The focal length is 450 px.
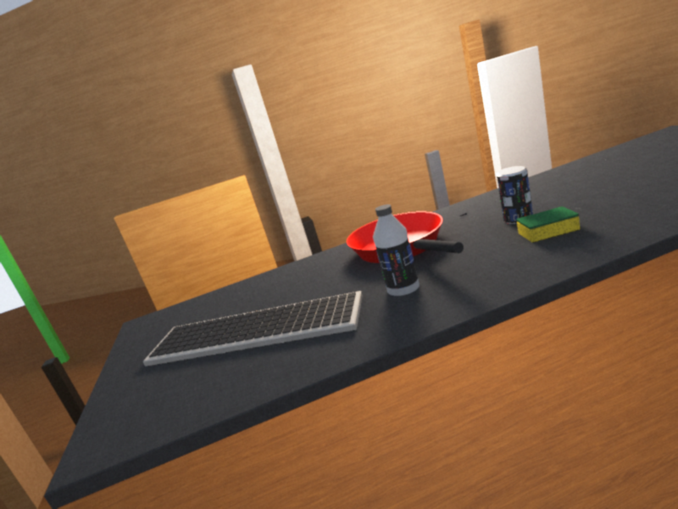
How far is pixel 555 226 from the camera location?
913 mm

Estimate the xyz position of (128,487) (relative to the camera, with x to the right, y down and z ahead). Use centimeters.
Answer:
(-85.2, 94.1, 181.3)

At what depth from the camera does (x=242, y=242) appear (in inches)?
104.46

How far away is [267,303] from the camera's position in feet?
3.323

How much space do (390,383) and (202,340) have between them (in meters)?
1.253

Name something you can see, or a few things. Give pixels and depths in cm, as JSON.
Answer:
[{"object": "keyboard", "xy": [259, 328], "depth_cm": 86.5}, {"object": "sponge", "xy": [548, 224], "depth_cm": 91.0}, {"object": "bottle", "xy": [394, 254], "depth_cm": 83.7}, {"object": "can", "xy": [514, 193], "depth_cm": 100.4}]

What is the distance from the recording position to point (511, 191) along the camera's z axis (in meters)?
1.005

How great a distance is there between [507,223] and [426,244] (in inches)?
9.61

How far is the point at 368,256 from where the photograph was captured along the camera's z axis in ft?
3.440

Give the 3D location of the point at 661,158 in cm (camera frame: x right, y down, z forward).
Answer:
(85.1, -25.4, 118.2)

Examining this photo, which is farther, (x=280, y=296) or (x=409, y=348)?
(x=280, y=296)

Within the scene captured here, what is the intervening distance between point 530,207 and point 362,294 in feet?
1.476

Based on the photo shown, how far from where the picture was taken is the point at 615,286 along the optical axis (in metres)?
2.175

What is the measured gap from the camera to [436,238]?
106.7 cm

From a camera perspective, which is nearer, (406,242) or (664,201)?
(406,242)

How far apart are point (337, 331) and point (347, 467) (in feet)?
3.326

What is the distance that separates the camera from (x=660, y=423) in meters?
1.412

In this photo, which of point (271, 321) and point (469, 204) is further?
point (469, 204)
